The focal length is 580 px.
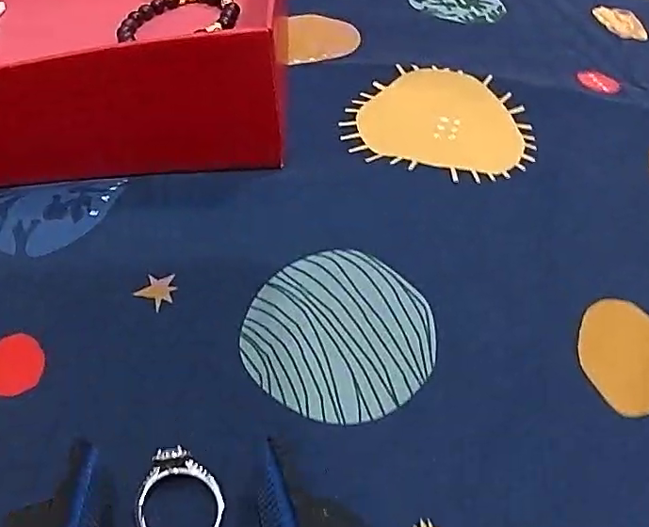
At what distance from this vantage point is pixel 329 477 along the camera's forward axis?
122 mm

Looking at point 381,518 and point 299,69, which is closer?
point 381,518

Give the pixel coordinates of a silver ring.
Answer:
[179,498]

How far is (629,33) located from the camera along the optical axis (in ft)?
0.887

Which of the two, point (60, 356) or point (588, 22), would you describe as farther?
point (588, 22)

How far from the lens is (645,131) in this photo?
20.8cm

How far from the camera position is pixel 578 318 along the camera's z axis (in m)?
0.149

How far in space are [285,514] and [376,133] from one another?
13.9 cm

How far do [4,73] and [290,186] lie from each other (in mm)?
93

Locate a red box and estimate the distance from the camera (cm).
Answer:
(24, 135), 16.6 cm

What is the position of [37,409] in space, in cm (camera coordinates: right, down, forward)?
(-7.1, 3.7, 13.1)

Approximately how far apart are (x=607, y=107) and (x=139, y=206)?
0.187 m

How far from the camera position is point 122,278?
6.14 inches

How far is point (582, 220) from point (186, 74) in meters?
0.126

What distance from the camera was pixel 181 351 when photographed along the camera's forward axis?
0.466ft

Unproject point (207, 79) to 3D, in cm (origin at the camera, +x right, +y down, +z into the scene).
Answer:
(-3.1, -5.2, 15.7)

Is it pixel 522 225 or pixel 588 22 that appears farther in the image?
pixel 588 22

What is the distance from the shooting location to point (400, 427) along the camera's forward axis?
0.130 meters

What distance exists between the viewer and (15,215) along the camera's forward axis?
0.168m
